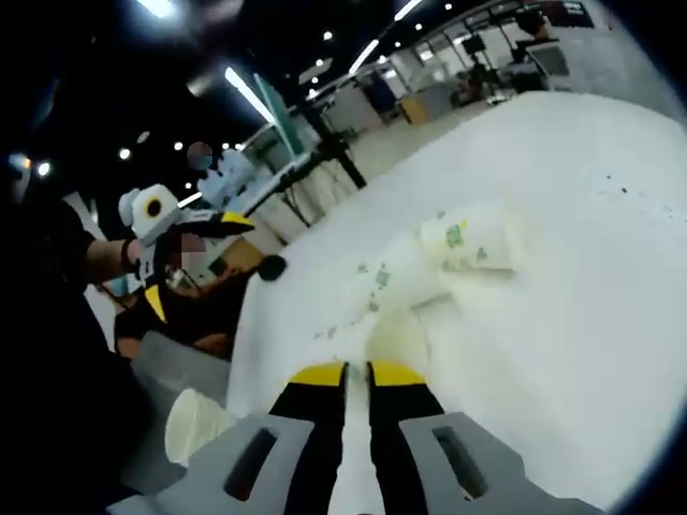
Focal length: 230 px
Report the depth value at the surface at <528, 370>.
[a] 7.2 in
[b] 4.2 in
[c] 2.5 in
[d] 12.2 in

[b]

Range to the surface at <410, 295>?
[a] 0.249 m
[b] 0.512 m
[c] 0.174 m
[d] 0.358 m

[c]

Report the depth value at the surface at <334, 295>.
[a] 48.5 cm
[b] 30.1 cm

[b]

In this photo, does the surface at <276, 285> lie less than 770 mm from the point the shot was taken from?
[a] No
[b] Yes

[b]

